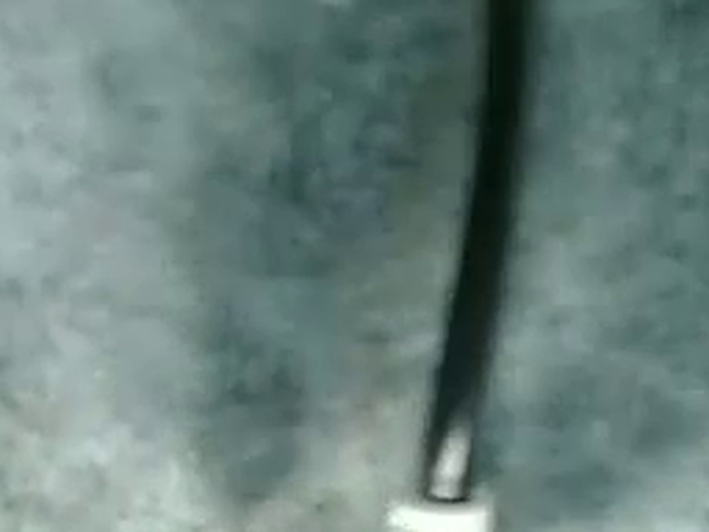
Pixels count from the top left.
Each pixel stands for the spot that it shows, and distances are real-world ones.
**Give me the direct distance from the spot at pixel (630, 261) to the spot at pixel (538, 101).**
~0.018 m

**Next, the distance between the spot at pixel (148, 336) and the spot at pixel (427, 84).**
That's roughly 0.035 m.

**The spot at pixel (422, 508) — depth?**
Somewhere near 0.119 m.

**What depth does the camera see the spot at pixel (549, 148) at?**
Around 0.116 m.

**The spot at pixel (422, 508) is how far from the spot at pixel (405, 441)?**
Estimated: 0.008 m.

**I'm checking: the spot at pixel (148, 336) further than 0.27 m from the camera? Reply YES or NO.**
NO.

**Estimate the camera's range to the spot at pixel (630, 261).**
Approximately 0.120 m.

